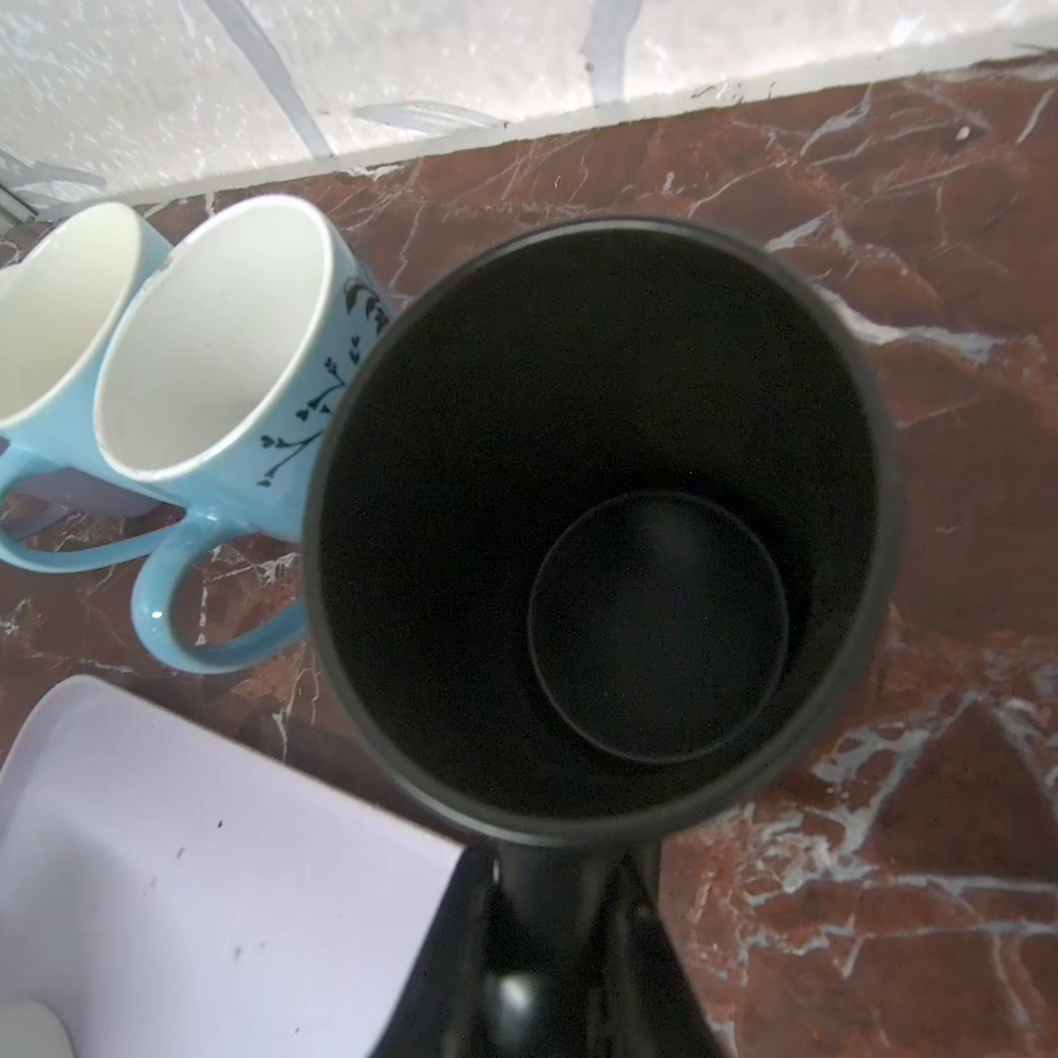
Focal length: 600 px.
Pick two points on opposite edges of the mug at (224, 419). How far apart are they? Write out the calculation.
Actual size: about 12.1 cm
Endpoints: (159, 658), (286, 195)
Size in the image = sqrt((286 - 159)^2 + (658 - 195)^2) = 480 px
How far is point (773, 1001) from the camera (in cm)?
14.8
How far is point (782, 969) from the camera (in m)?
0.150
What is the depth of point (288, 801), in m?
0.217
